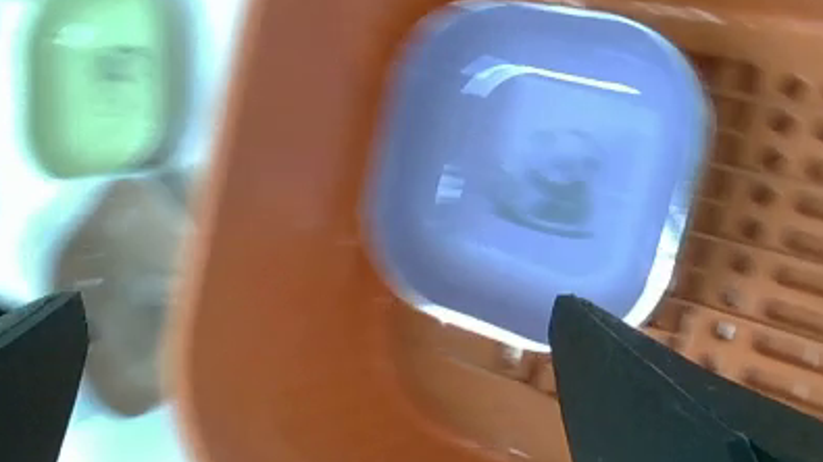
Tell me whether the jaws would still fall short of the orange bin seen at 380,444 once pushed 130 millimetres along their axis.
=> No.
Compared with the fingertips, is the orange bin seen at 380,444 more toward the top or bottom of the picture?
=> Bottom.
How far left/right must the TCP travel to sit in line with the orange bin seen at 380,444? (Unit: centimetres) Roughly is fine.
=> 2 centimetres right.
